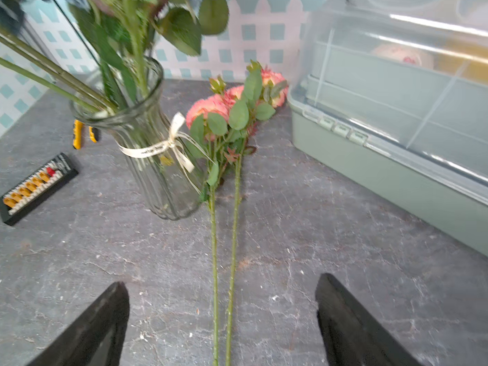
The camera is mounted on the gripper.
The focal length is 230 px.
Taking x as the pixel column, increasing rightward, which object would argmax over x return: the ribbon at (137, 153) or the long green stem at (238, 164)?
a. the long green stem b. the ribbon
a
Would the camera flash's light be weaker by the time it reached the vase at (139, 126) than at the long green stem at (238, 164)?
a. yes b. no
b
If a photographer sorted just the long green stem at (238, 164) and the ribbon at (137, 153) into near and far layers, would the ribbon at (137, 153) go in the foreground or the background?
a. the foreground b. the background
a
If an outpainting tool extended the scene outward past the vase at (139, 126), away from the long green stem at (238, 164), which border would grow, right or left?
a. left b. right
a
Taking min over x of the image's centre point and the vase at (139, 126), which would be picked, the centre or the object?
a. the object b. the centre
a
